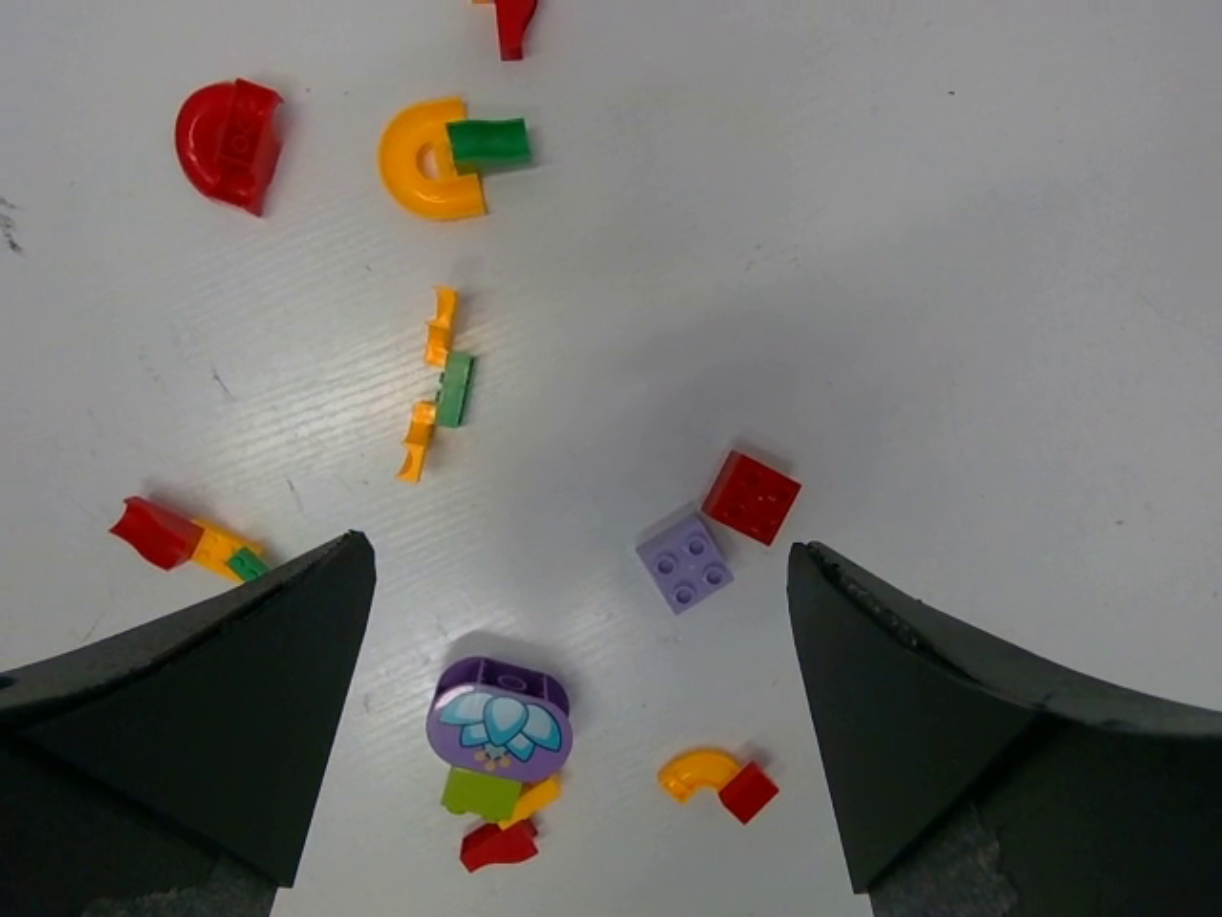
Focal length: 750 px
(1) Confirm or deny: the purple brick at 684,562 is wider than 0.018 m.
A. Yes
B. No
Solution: A
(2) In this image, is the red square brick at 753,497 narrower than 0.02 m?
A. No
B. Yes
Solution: A
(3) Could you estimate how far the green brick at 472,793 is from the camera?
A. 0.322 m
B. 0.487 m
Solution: A
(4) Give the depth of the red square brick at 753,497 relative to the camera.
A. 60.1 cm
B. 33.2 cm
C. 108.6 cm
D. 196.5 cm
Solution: B
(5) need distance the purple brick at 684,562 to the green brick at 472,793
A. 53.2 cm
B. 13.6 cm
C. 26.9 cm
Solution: B
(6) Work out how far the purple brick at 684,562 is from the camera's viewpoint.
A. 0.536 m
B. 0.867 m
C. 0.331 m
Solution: C
